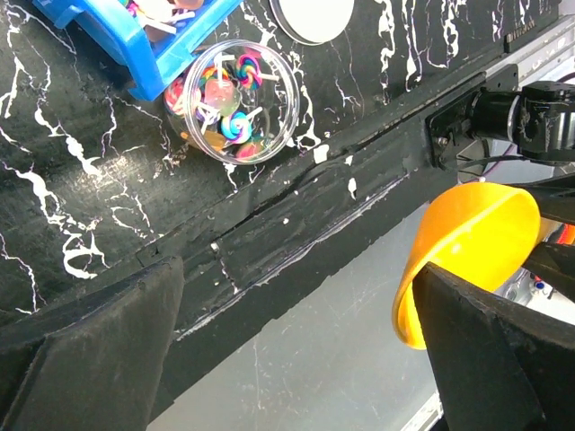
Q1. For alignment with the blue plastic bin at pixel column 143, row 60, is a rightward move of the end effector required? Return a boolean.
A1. false

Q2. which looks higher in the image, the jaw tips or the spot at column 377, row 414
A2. The jaw tips are higher in the image.

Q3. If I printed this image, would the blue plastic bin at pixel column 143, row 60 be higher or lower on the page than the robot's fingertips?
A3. The blue plastic bin at pixel column 143, row 60 is higher in the image.

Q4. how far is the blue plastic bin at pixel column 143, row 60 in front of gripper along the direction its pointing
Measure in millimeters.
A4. Roughly 98 mm.

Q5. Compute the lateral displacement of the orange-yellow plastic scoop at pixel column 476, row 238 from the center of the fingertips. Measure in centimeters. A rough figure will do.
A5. Approximately 9 cm to the right.

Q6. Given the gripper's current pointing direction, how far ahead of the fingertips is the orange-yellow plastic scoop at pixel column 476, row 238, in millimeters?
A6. Looks like 34 mm.

